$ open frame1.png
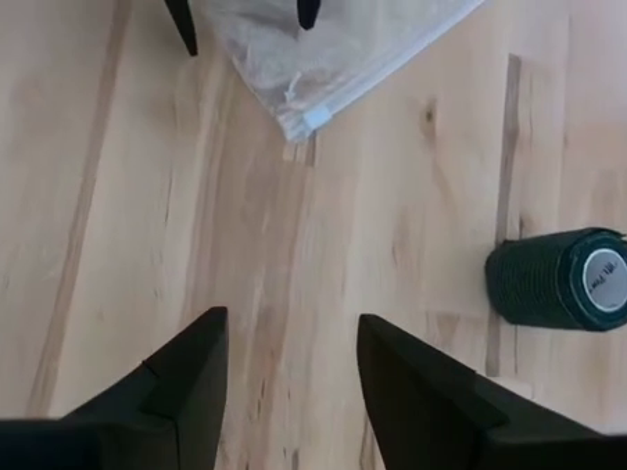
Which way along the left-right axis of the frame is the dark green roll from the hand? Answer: right
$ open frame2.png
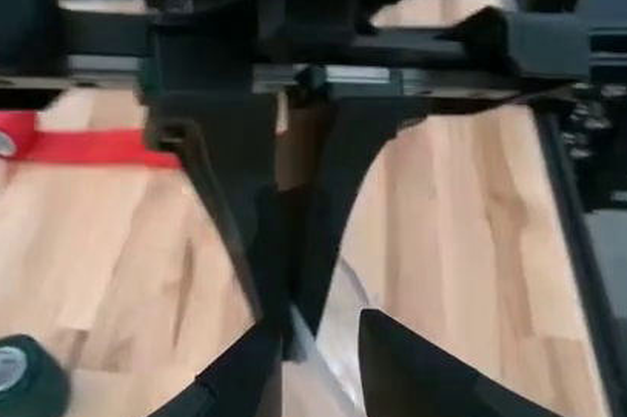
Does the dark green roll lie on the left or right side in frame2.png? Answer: left
